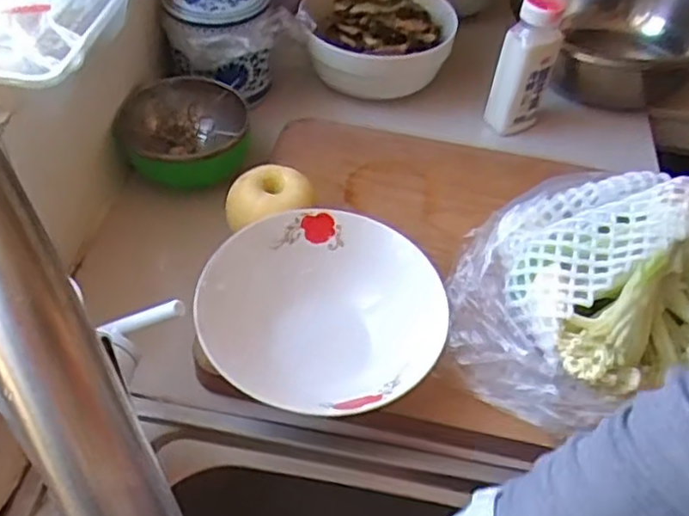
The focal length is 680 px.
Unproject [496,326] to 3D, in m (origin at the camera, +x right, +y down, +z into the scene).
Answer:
(0.101, 0.045, 0.456)

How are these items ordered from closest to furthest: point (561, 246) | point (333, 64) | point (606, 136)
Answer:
1. point (561, 246)
2. point (333, 64)
3. point (606, 136)

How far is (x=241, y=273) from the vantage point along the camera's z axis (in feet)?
1.67

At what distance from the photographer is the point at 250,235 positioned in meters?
0.52

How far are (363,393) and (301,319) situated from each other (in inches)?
2.91

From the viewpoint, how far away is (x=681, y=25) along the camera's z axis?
79.9cm

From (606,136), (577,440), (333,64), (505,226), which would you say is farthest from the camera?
(606,136)

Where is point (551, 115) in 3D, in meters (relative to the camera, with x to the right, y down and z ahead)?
(0.229, -0.157, 0.756)

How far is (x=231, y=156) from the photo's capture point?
2.000 ft

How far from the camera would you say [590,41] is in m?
0.86

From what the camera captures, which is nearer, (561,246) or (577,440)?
(577,440)

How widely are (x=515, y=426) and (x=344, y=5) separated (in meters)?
0.50

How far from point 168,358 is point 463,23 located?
0.57m

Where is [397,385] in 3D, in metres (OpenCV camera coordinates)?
(0.035, 0.084, 0.450)

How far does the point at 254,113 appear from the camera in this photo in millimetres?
753

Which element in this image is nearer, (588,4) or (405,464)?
(405,464)

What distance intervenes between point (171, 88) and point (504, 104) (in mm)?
348

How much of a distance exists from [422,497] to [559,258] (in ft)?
0.64

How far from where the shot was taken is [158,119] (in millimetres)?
677

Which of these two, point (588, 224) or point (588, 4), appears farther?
point (588, 4)

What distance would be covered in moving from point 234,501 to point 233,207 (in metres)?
0.23

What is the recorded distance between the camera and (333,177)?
2.155 feet

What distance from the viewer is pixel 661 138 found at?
0.80 metres
